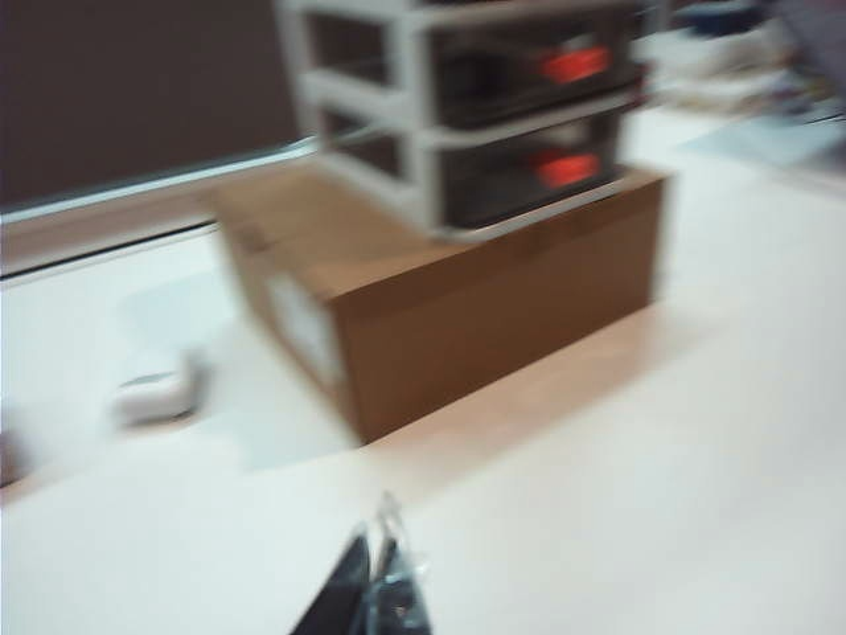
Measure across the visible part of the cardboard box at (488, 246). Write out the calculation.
Real size ≈ 25.5 cm
Opposite edges: (265, 324), (663, 186)
Size in pixels = √((663 - 265)² + (324 - 186)²) = 421 px
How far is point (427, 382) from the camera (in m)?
0.320
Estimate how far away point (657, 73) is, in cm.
86.6
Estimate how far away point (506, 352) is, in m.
0.344
